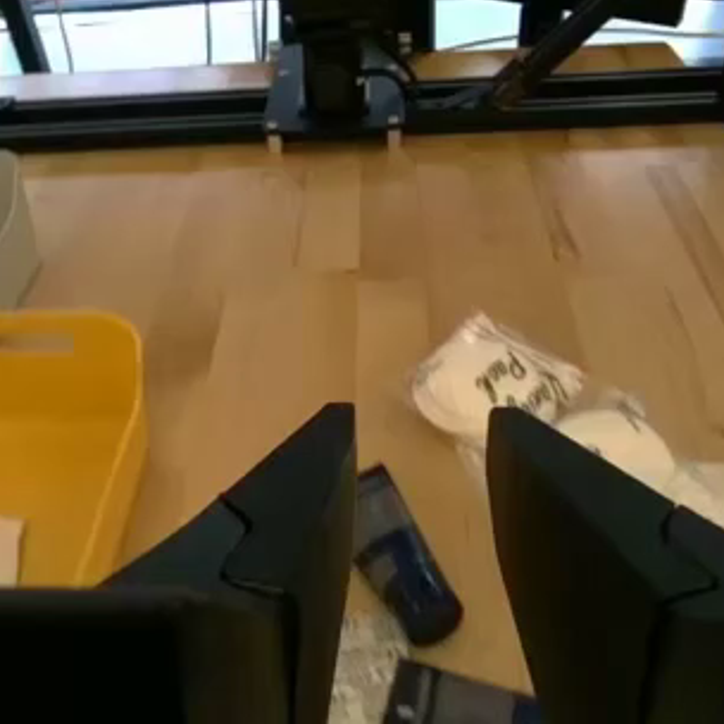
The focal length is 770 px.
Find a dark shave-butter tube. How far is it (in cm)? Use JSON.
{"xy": [396, 560], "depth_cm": 35.5}
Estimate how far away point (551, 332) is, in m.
0.50
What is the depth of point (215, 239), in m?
0.60
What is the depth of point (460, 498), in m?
0.41
